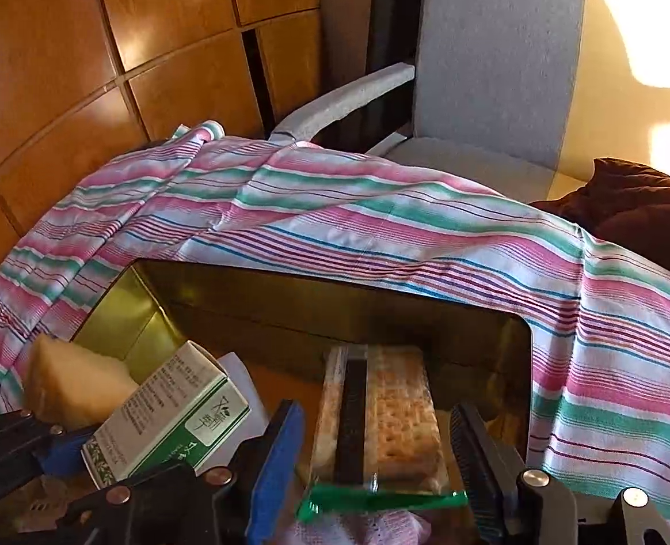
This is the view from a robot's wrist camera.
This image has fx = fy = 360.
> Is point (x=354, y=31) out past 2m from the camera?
nope
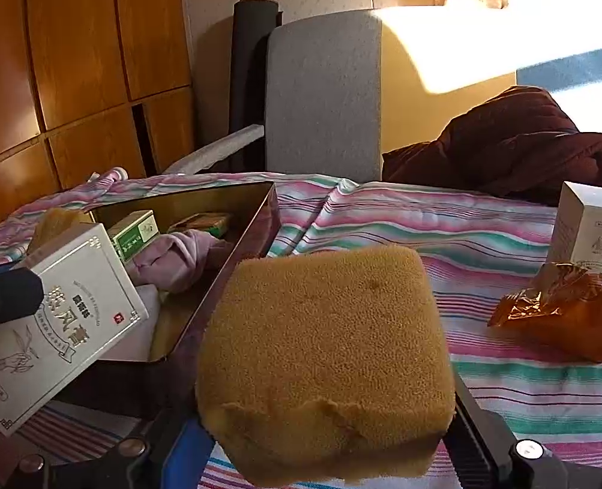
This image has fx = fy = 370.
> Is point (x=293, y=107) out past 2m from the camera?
nope
